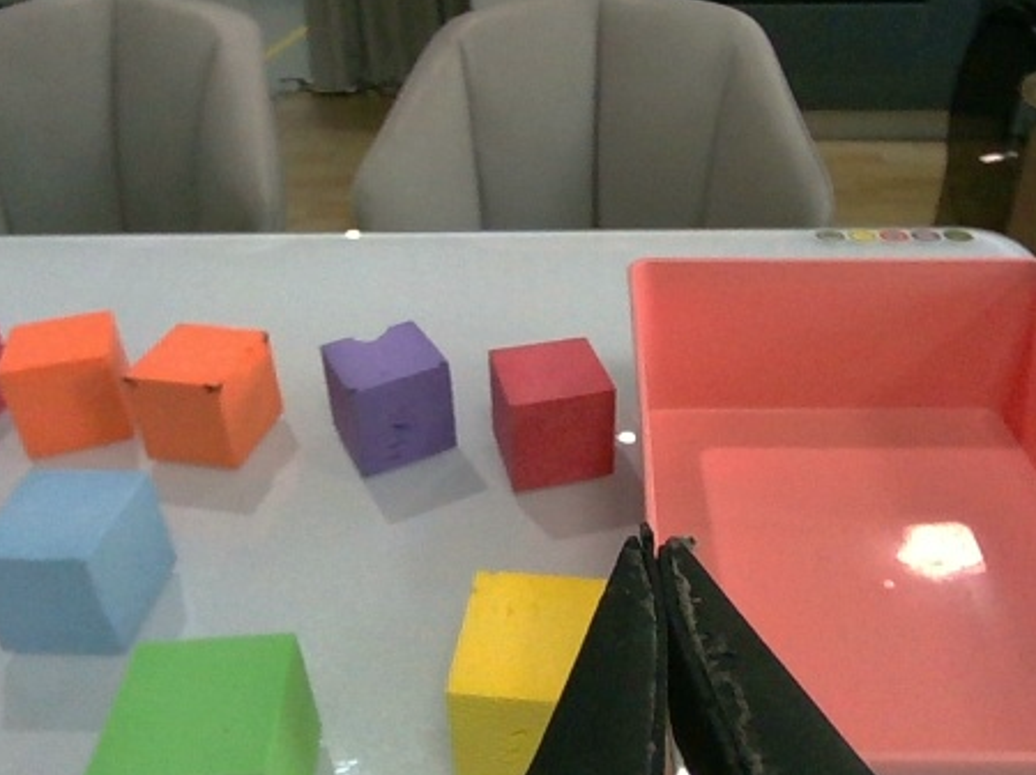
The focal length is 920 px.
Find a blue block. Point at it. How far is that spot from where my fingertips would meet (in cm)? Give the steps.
Where the fingertips would meet: pixel (616, 557), depth ≈ 10.0 cm
Blue block: pixel (70, 564), depth ≈ 39.4 cm
Ahead = object depth - fingertip depth = 39.4 - 10.0 = 29.4 cm
Right of the fingertips ≈ -21.3 cm
Down from the fingertips ≈ 7.0 cm
Distance = √(ahead² + right² + down²) = √(29.4² + (-21.3)² + 7.0²) = 37.0 cm
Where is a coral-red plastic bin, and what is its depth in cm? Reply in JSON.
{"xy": [1007, 557], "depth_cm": 46.6}
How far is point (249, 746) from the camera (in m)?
0.312
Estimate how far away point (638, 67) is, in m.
0.976
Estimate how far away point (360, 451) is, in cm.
52.3
